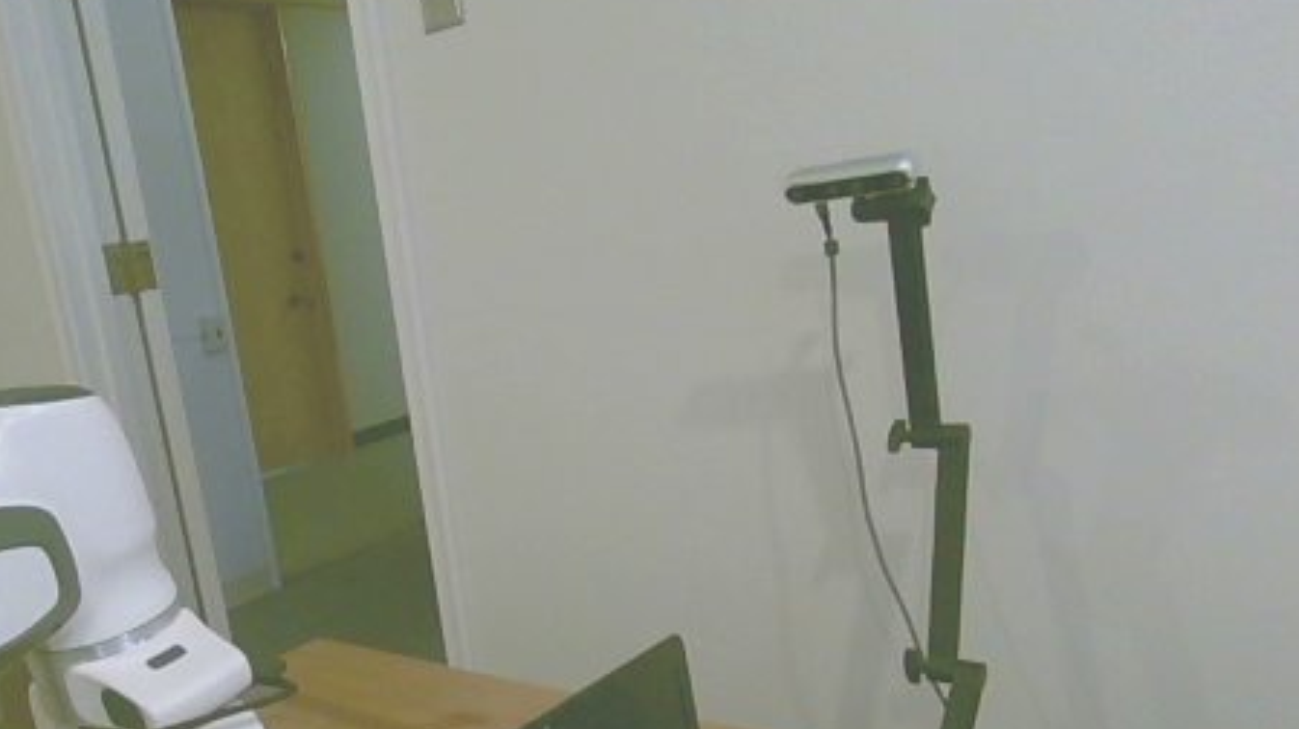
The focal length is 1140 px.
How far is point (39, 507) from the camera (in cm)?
55.1
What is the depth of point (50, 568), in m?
0.548
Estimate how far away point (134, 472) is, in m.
0.603
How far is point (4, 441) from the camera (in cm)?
55.2
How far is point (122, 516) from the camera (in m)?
0.591
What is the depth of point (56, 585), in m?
0.551
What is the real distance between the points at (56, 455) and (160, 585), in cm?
9.4
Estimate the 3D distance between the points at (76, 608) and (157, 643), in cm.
5.6
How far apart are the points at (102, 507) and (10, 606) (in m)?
0.072
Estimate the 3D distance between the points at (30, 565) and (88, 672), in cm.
7.9
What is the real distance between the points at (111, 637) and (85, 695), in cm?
3.3
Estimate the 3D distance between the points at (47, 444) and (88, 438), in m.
0.021
